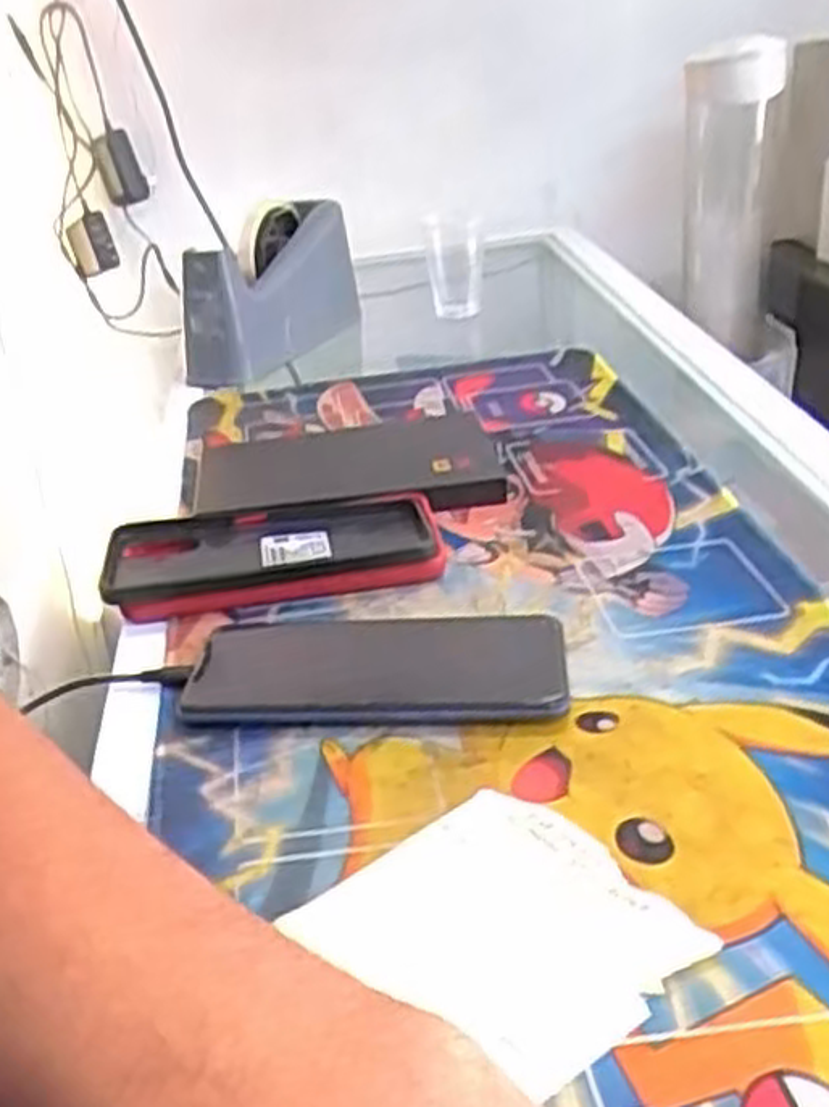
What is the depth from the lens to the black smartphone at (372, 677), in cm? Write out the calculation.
Edge pixels: (182, 687), (569, 677)
Real size across the view ≈ 16.9 cm
Size in the image = √((569 - 182)² + (687 - 677)²) = 387 px
Focal length ≈ 1120 px
Depth = focal length · real size / size in the image = 1120 · 16.9 / 387 = 48.9 cm
